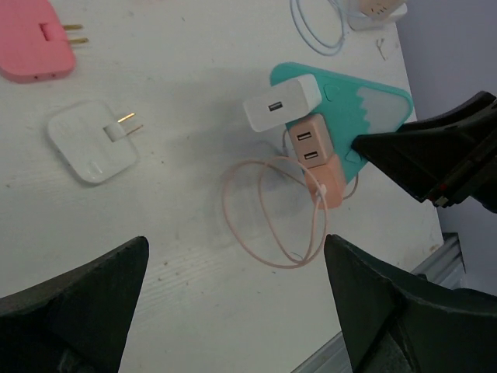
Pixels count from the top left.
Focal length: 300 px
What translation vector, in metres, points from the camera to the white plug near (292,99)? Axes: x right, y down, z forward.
[0.031, -0.072, 0.242]
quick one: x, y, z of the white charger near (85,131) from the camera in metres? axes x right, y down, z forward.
[-0.142, -0.049, 0.255]
